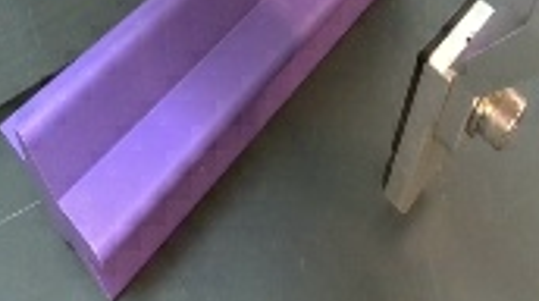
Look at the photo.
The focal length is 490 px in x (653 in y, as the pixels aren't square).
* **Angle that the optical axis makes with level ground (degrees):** 51
